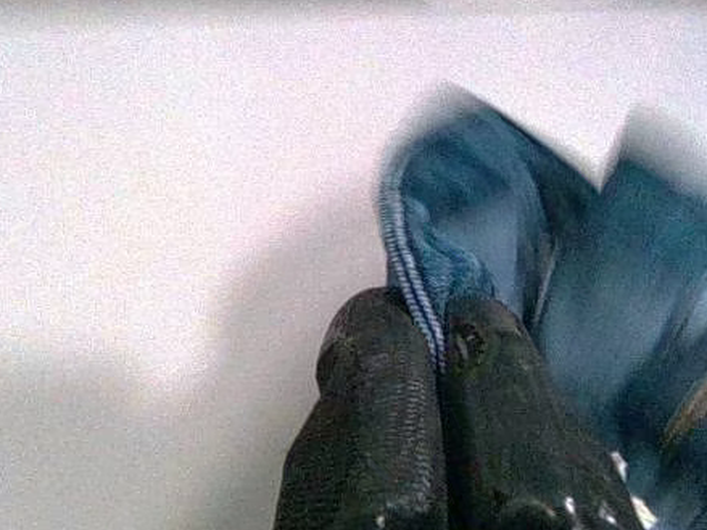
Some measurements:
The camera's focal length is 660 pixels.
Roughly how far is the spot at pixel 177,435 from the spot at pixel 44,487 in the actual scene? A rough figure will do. ~1 inch.
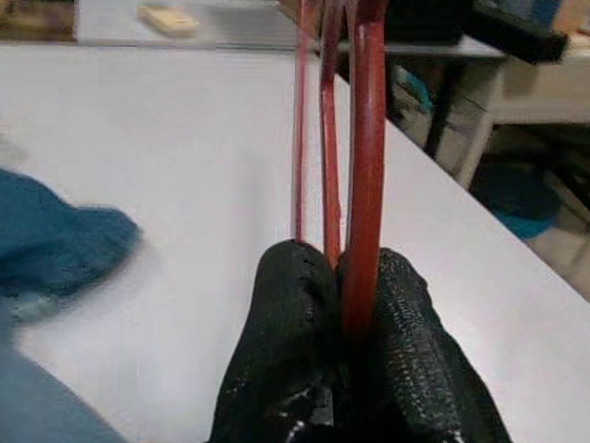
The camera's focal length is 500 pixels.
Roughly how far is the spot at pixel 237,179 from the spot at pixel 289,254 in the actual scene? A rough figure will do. ~13 inches.
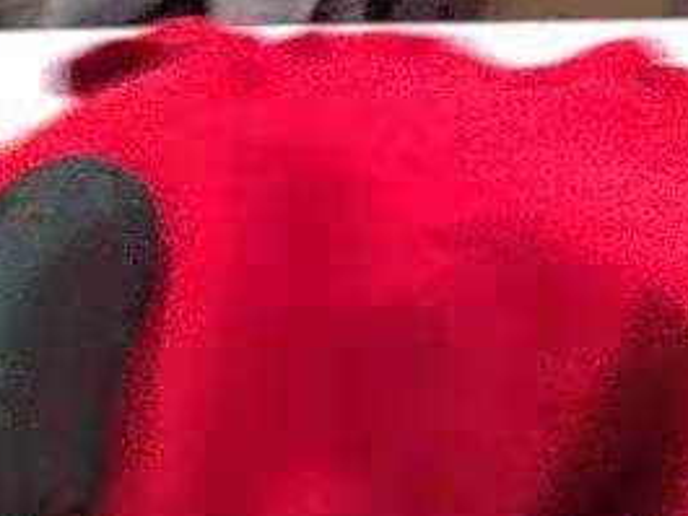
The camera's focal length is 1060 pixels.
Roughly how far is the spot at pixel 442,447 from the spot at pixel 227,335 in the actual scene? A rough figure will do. ~1 inch.
